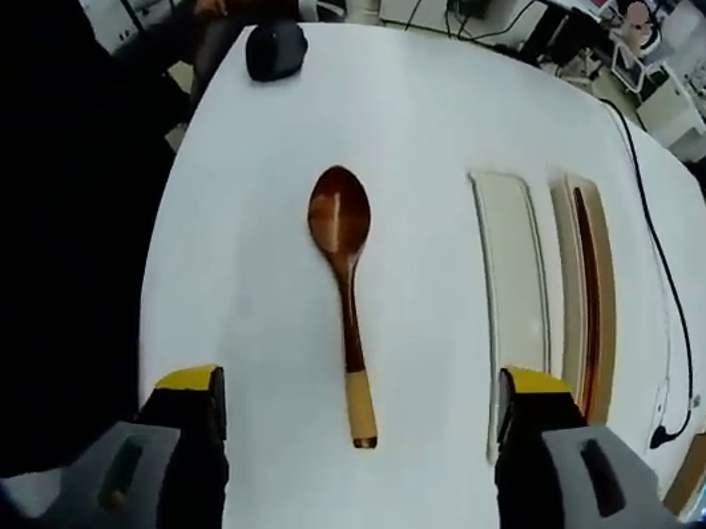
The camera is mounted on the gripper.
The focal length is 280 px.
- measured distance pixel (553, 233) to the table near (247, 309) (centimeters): 24.9
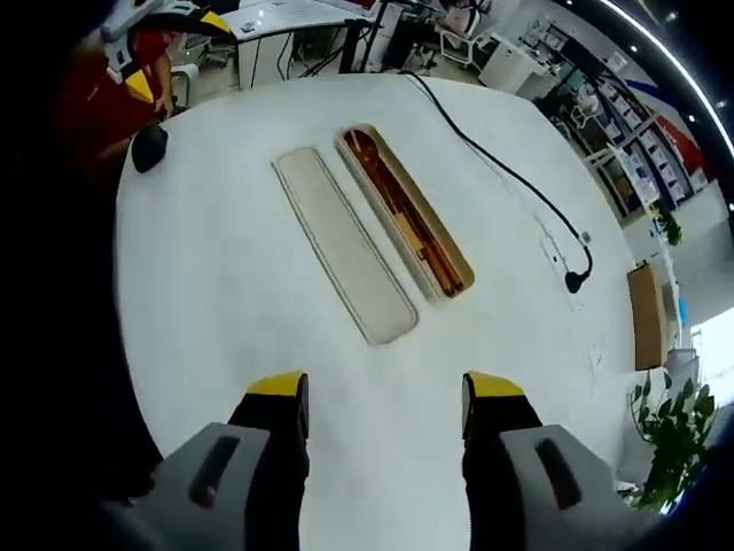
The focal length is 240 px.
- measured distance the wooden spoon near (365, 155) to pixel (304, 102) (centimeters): 16.5
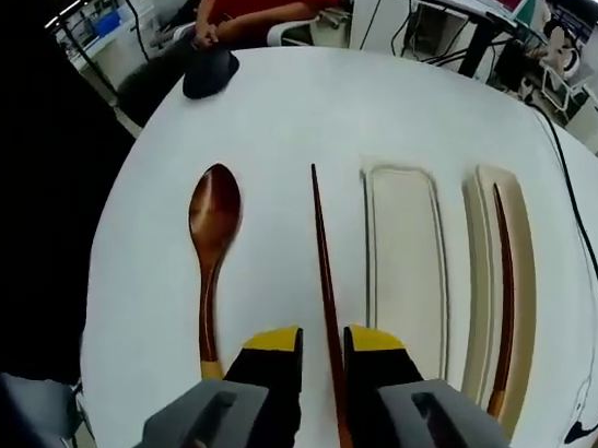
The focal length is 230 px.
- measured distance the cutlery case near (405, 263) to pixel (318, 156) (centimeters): 10.1
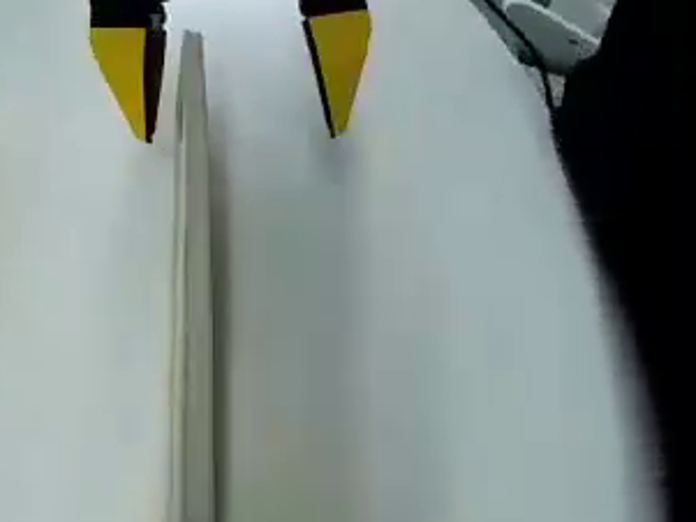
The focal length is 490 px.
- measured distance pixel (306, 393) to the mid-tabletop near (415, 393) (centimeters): 3.8
